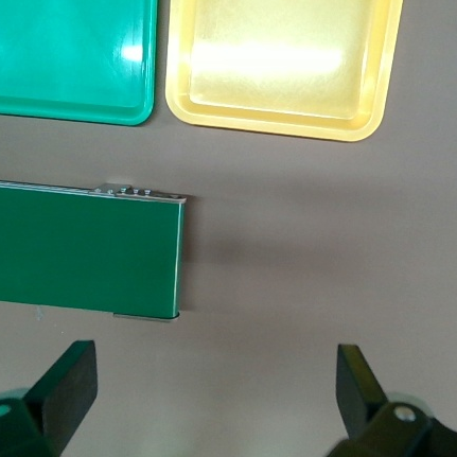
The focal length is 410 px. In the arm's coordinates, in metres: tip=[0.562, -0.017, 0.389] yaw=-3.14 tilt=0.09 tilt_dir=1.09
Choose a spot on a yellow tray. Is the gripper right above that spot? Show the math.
Yellow tray: at (270, 124)
Spot straight below the gripper: (248, 192)
Gap right in the image ~ 0.029 m
Gap up in the image ~ 0.089 m
Image right, in the arm's axes = (cos(yaw), sin(yaw)) = (cos(-3.14), sin(-3.14)) = (-1.000, -0.002)
Image up, in the arm's axes = (-sin(yaw), cos(yaw)) = (0.002, -1.000)
Move = gap right * image right + gap up * image up = 0.029 * (-1.000, -0.002) + 0.089 * (0.002, -1.000) = (-0.029, -0.089) m
Target = tip + move = (0.562, -0.017) + (-0.029, -0.089) = (0.533, -0.106) m
Length of the move = sqrt((-0.029)**2 + (-0.089)**2) = 0.094 m
Lined up (within 0.02 m)? 0.094 >= 0.02, so no
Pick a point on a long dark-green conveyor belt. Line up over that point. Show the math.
Long dark-green conveyor belt: at (42, 249)
Spot straight below the gripper: (248, 192)
Gap right in the image ~ -0.252 m
Gap up in the image ~ -0.059 m
Image right, in the arm's axes = (cos(yaw), sin(yaw)) = (cos(-3.14), sin(-3.14)) = (-1.000, -0.002)
Image up, in the arm's axes = (-sin(yaw), cos(yaw)) = (0.002, -1.000)
Move = gap right * image right + gap up * image up = -0.252 * (-1.000, -0.002) + (-0.059) * (0.002, -1.000) = (0.252, 0.060) m
Target = tip + move = (0.562, -0.017) + (0.252, 0.060) = (0.814, 0.043) m
Length of the move = sqrt(0.252**2 + 0.060**2) = 0.259 m
Lined up before moving (within 0.02 m)? 0.259 >= 0.02, so no
